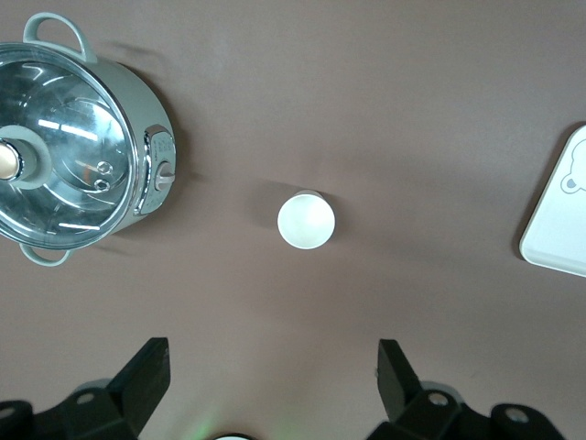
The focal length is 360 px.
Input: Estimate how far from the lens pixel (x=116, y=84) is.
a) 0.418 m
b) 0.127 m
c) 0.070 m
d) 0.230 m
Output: a
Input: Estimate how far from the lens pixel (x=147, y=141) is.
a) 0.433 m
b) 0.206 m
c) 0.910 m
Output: a
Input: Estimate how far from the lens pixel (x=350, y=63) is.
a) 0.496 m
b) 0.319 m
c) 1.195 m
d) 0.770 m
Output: a
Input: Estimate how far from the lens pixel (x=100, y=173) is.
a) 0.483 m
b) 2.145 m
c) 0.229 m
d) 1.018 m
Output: a
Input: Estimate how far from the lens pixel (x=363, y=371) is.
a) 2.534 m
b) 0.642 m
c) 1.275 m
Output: b
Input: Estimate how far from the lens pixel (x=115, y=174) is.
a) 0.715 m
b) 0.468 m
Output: b
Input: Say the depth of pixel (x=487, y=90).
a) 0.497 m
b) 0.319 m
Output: a
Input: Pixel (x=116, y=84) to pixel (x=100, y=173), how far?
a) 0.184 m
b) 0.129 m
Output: b
